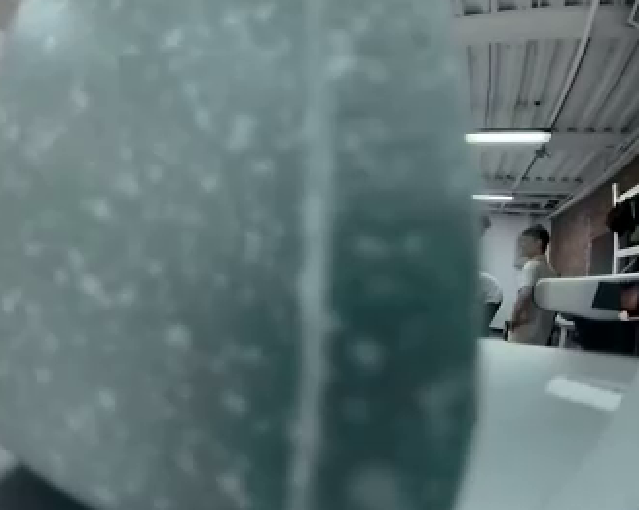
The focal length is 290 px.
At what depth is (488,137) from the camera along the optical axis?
2.78m

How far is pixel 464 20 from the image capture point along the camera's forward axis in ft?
5.26

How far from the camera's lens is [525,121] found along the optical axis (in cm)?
294.7

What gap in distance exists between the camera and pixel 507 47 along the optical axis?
6.155 ft
